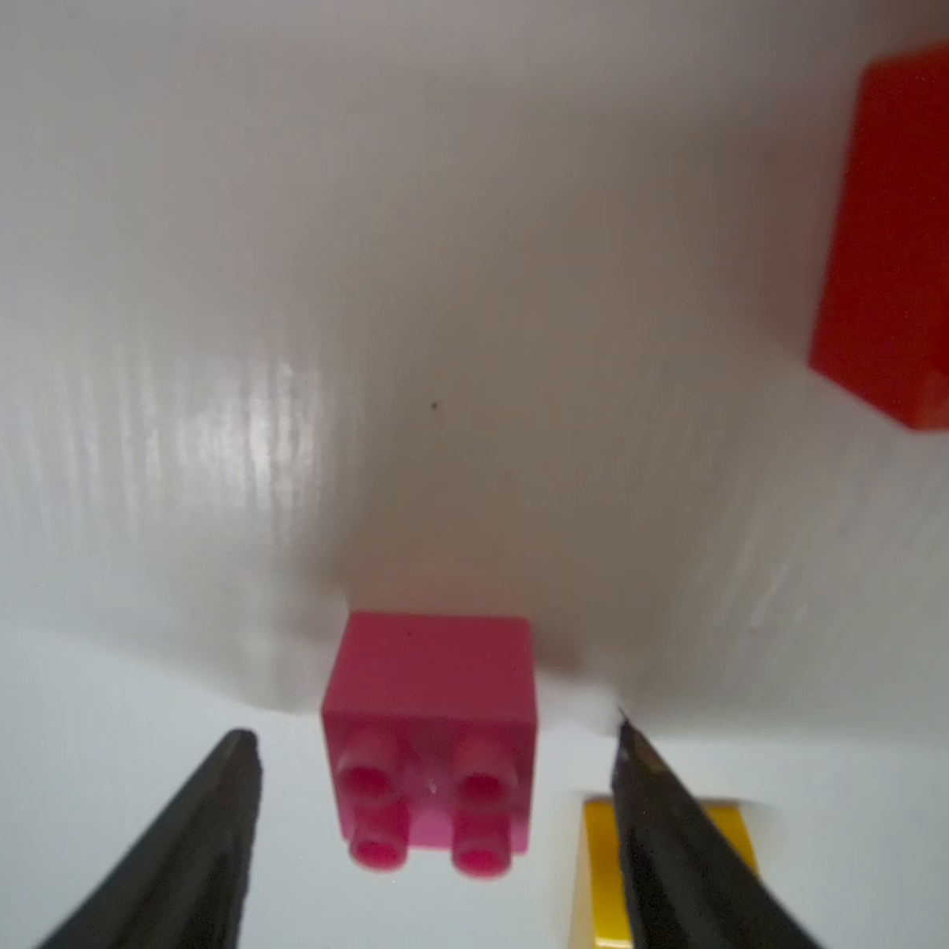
### What's the actual width across the pink brick seen at (432, 682)?
3cm

### From the camera, how far is the pink brick seen at (432, 682)?
8cm

